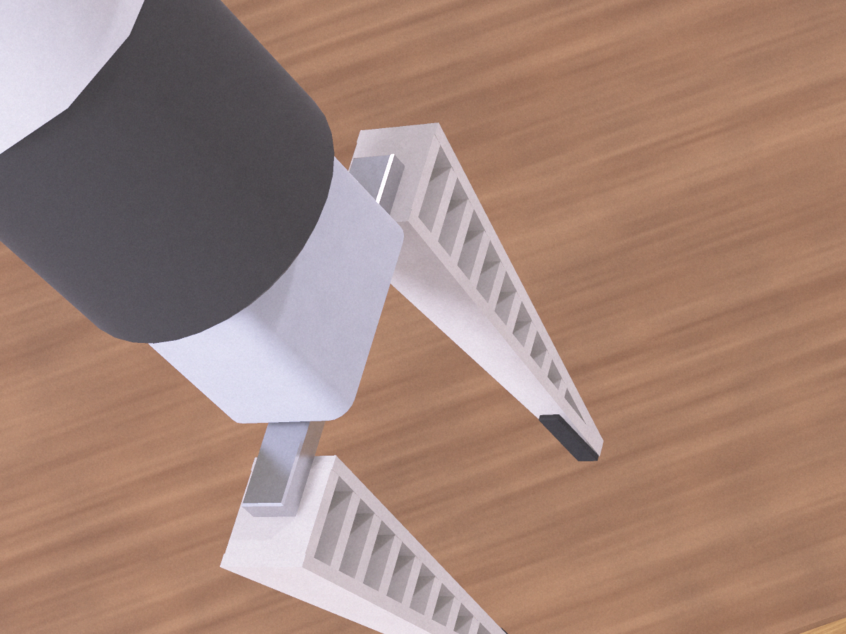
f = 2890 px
- I need to know which is nearer the camera, the spot at pixel (373, 187) or the spot at pixel (297, 2).
- the spot at pixel (373, 187)
- What's the z-distance of the spot at pixel (491, 439) from the camera?
- 1.025 metres
- What distance is the spot at pixel (337, 601) from the camera at?
- 0.651 metres
- Does the spot at pixel (340, 378) lie beyond 1 metre of the camera? (yes/no)
- no
- Depth estimate for the spot at pixel (361, 399), please.
- 1.027 metres
